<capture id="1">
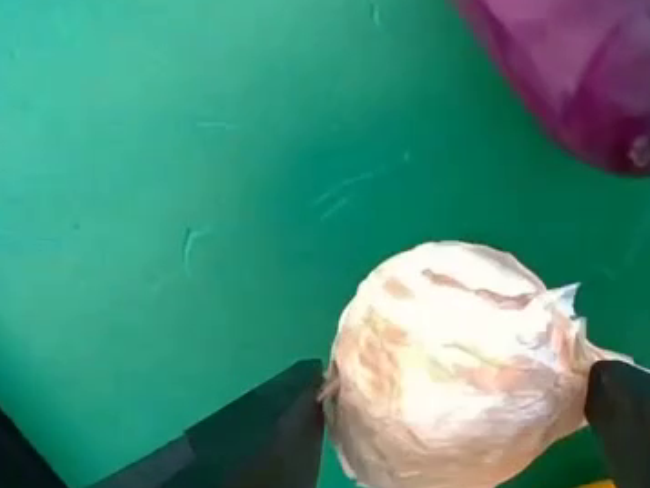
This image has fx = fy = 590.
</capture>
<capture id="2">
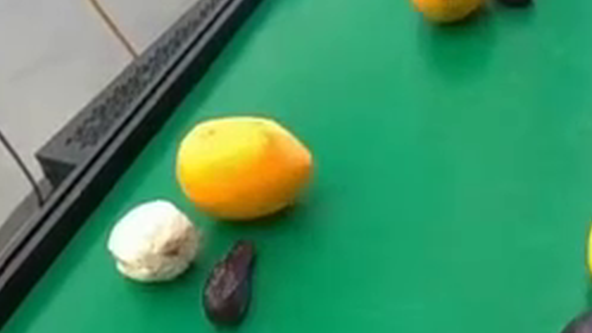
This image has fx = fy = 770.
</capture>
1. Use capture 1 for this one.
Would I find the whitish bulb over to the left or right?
right
